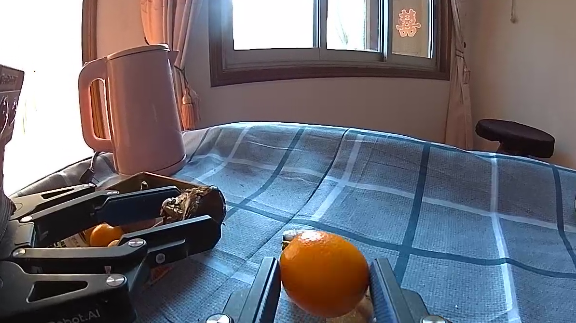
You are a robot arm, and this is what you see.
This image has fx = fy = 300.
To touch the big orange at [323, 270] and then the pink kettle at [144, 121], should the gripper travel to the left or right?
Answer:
Left.
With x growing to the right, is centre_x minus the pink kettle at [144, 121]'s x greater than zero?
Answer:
Yes.
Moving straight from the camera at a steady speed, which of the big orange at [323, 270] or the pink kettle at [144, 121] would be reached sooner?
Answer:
The big orange.
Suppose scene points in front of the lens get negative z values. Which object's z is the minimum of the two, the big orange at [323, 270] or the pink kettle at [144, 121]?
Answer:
The pink kettle.
